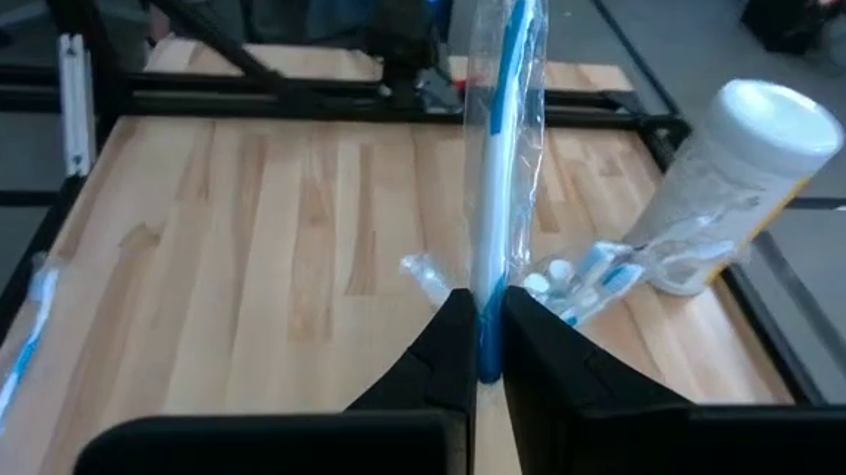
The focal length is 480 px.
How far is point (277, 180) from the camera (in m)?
0.57
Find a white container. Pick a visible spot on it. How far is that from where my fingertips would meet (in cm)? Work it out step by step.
Where the fingertips would meet: at (497, 315), depth ≈ 10.9 cm
White container: at (768, 136), depth ≈ 39.1 cm
Ahead = object depth − fingertip depth = 39.1 − 10.9 = 28.2 cm
Right of the fingertips ≈ 25.2 cm
Down from the fingertips ≈ -9.9 cm
Straight-line distance = √(ahead² + right² + down²) = √(28.2² + 25.2² + (-9.9)²) = 39.1 cm
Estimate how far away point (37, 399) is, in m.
0.38
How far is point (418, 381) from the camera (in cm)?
6.5
